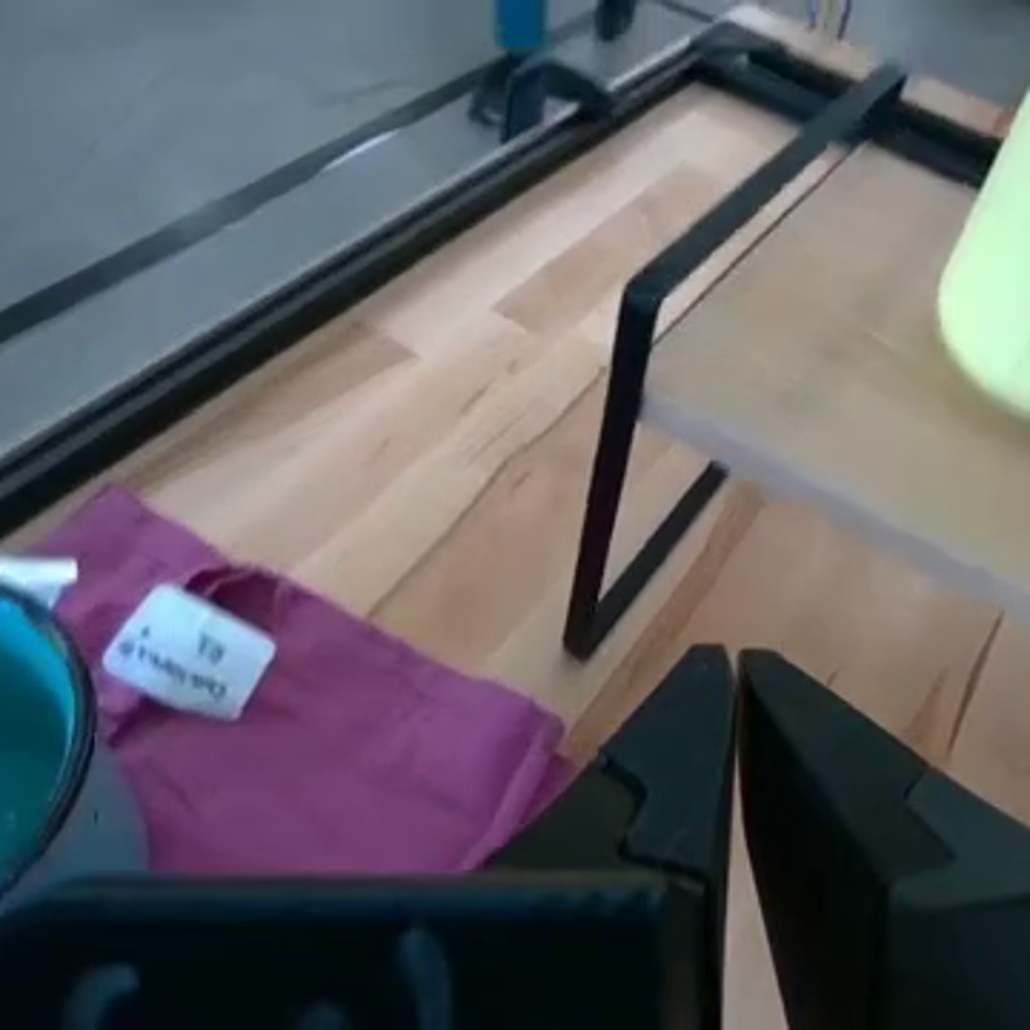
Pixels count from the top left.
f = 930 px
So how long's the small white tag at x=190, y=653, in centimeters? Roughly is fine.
Around 6 centimeters, longest side.
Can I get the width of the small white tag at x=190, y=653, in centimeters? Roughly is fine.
Approximately 4 centimeters.
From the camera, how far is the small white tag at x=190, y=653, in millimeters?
Its depth is about 347 millimeters.
